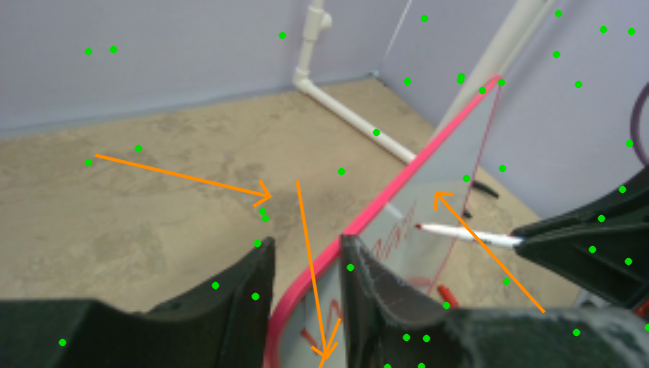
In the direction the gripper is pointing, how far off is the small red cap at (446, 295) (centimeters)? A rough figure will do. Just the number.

13

